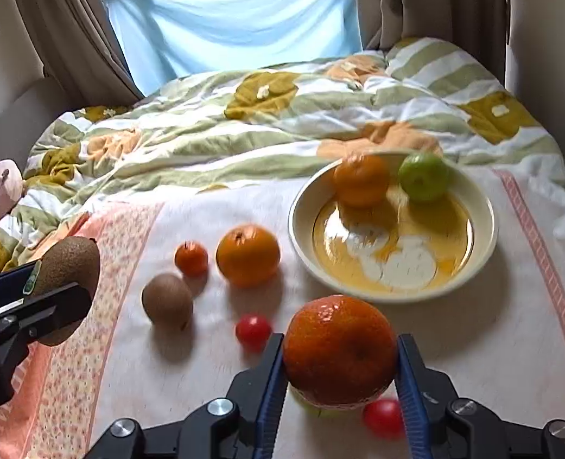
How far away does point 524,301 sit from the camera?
0.754ft

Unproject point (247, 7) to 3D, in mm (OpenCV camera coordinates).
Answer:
(-201, -1004, 1266)

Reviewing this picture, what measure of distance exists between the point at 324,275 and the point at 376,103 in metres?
0.688

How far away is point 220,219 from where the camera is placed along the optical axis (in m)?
0.402

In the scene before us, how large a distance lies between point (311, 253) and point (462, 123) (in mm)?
608

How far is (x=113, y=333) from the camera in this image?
32.4cm

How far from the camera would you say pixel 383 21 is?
0.999 metres

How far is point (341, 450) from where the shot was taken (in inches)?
7.74

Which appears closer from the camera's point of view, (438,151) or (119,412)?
(119,412)

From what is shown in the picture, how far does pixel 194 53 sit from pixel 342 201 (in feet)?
4.742

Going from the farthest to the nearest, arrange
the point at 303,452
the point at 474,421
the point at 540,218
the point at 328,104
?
1. the point at 328,104
2. the point at 540,218
3. the point at 303,452
4. the point at 474,421

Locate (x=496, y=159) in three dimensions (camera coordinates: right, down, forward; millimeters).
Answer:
(449, -163, 597)

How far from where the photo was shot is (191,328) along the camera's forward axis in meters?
0.304

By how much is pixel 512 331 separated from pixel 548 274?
0.261ft

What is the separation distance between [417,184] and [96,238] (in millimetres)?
448

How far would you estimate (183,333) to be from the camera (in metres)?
0.302

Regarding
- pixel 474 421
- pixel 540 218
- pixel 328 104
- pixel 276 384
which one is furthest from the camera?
pixel 328 104

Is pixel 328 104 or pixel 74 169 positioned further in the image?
pixel 74 169

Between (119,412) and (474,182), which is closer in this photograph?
(119,412)

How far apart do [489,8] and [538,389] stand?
4.505 feet

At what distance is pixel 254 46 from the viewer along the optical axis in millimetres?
1387

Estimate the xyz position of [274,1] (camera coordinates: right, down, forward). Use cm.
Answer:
(-8.1, -101.8, 123.9)

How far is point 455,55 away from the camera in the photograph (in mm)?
855
